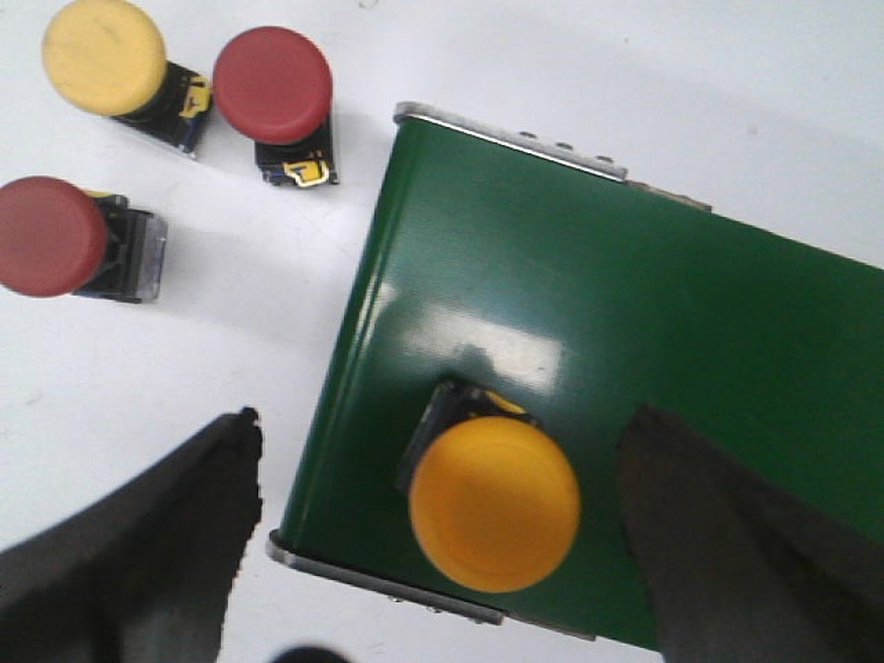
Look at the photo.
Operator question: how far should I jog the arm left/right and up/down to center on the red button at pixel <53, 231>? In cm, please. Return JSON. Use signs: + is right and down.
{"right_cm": -12.0, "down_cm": -1.8}
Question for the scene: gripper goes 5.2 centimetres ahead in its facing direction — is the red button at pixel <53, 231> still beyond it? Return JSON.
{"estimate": true}
